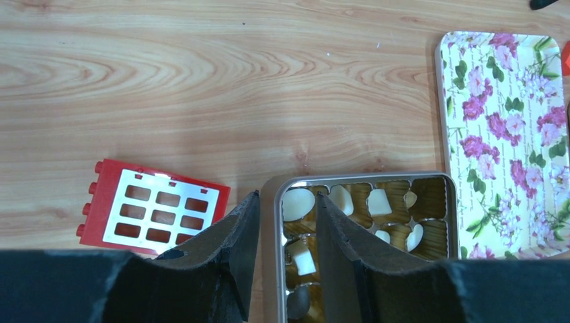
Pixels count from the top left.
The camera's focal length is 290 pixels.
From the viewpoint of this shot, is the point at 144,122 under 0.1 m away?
no
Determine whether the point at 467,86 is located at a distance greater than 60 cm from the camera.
no
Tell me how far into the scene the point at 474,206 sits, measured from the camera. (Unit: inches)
about 14.2 in
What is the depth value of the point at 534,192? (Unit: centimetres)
about 39.6 cm
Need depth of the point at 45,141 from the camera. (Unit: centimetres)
about 22.6 cm
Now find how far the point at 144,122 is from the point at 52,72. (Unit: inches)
about 3.0 in
